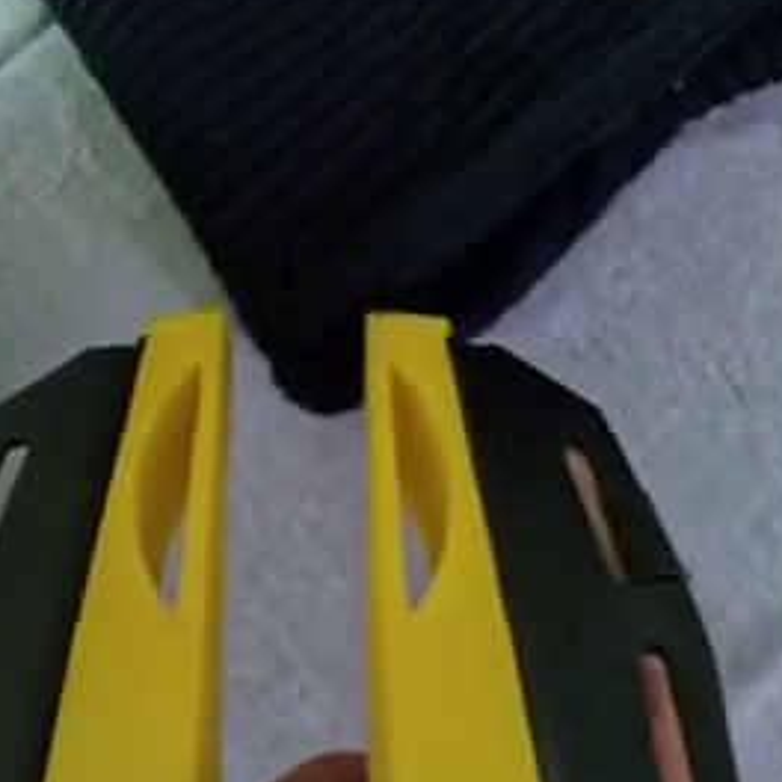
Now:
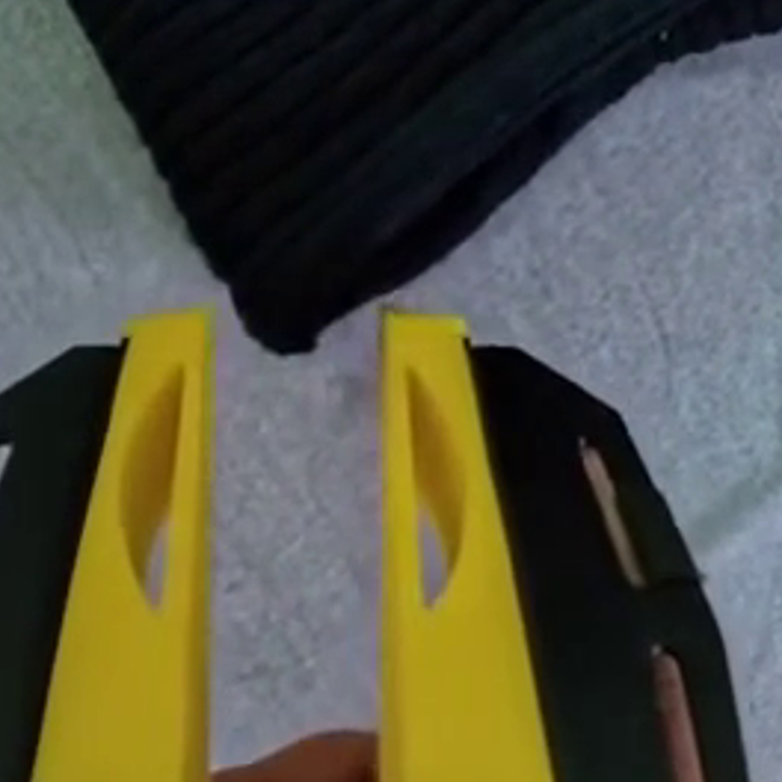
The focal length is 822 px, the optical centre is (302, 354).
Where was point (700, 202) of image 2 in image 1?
[752, 253]
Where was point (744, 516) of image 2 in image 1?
out of view
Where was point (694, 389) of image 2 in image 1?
[778, 442]
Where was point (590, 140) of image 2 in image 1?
[632, 208]
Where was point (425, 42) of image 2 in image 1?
[453, 123]
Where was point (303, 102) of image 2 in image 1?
[344, 189]
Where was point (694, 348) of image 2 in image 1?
[770, 398]
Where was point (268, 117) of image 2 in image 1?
[312, 206]
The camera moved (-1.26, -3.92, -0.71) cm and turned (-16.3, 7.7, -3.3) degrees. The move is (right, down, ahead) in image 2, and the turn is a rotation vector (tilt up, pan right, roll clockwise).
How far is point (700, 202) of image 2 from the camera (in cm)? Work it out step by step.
Match in image 1: (752, 253)
Lens distortion: too large to triangulate
Depth by eye ≈ 21.8 cm
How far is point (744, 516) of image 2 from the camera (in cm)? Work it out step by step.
Match in image 1: out of view, so can't triangulate
Depth by eye ≈ 21.9 cm
